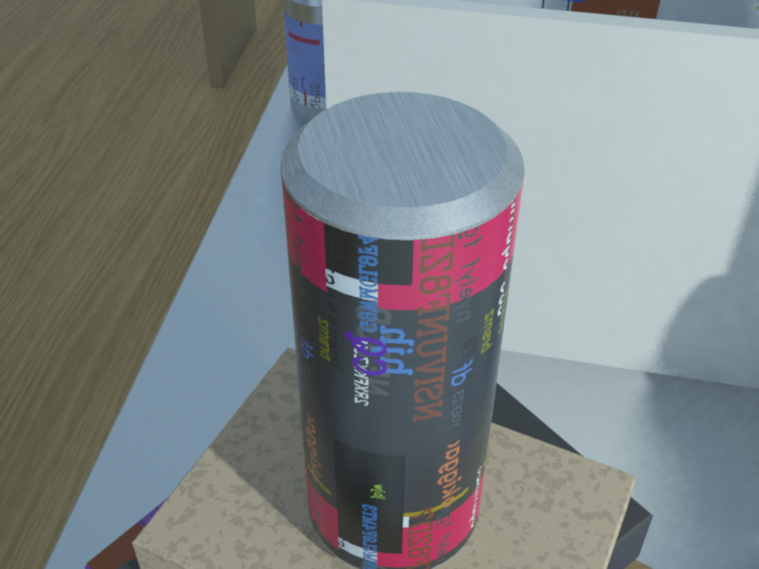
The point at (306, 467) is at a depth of 258 mm.
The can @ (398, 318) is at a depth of 192 mm.
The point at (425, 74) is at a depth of 452 mm.
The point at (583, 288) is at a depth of 520 mm.
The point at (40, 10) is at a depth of 2821 mm.
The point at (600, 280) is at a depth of 514 mm.
